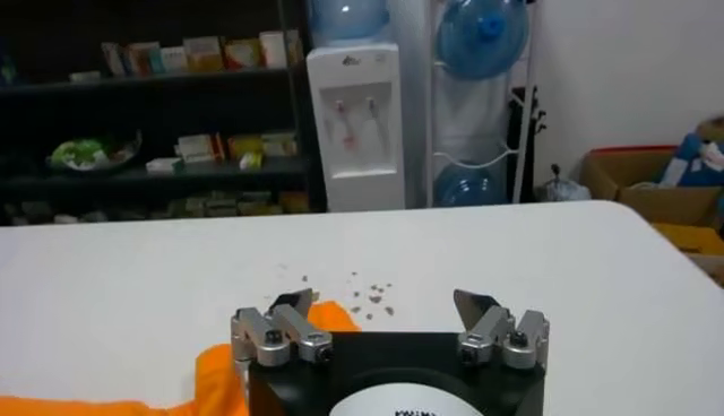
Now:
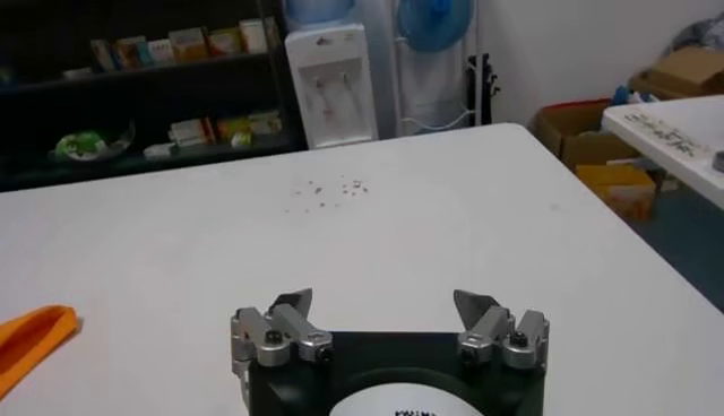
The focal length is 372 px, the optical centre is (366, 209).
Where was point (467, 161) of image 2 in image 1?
[556, 270]
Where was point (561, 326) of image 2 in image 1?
out of view
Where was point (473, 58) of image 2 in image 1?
[520, 90]
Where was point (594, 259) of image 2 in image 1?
out of view
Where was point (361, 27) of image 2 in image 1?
[394, 48]
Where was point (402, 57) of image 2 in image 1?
[437, 83]
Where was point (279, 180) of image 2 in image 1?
[257, 266]
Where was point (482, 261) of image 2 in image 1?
out of view
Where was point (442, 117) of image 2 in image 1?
[477, 152]
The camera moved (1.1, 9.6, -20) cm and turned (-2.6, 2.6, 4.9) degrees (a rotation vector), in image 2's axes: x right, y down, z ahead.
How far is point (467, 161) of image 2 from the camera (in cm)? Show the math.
Same point in image 1: (556, 270)
Lens distortion: small
With the camera's turn undone = (556, 270) rotated by (2.6, -2.6, -4.9) degrees = (538, 236)
Disparity in y = 236 - 161 = 75 px
Pixels from centre = 236 - 209 = 27 px
Depth = (focal length · move down - pixels from centre · move ahead) / disparity = (372 · 9.6 - 27 · (-20)) / 75 = (3571.2 - (-540)) / 75 = 4111.2 / 75 = 54.8 cm
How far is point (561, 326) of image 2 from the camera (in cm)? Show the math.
Same point in image 1: out of view, so can't triangulate
Estimated depth ≈ 28.8 cm
